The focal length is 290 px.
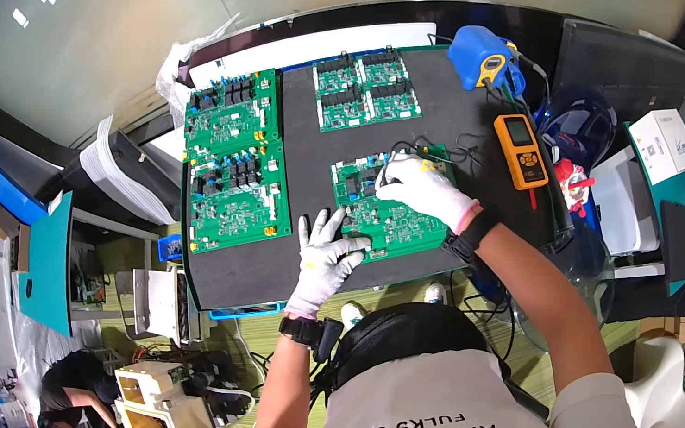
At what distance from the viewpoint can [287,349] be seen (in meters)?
0.344

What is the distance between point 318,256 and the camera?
0.393 metres

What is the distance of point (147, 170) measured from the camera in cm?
114.5

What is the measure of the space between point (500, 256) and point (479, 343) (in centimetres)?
19.6

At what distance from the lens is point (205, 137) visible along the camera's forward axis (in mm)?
498

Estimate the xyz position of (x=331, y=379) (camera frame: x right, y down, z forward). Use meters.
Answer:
(-0.023, 0.255, 0.388)

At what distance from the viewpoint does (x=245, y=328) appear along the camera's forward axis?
4.289ft

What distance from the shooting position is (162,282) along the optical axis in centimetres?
102.0

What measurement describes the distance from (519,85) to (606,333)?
1.283m

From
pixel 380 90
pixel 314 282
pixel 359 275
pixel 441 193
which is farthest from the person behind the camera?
pixel 380 90

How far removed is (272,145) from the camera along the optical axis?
0.505 meters

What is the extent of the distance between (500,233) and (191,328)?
45.12 inches

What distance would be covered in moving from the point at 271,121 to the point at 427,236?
1.137ft

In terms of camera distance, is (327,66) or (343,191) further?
(327,66)

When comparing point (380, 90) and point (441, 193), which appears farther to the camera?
point (380, 90)

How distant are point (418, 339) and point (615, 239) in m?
1.106

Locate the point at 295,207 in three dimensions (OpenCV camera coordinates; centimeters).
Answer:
(-7.9, -1.1, 47.6)

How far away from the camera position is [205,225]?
1.585ft

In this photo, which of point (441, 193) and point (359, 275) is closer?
point (441, 193)

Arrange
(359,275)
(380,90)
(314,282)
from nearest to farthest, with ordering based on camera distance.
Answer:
1. (314,282)
2. (359,275)
3. (380,90)

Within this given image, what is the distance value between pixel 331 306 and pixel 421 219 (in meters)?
0.939

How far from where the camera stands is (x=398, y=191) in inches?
14.79

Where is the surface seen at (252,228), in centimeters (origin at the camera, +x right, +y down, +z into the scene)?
(-15.4, 2.5, 46.9)
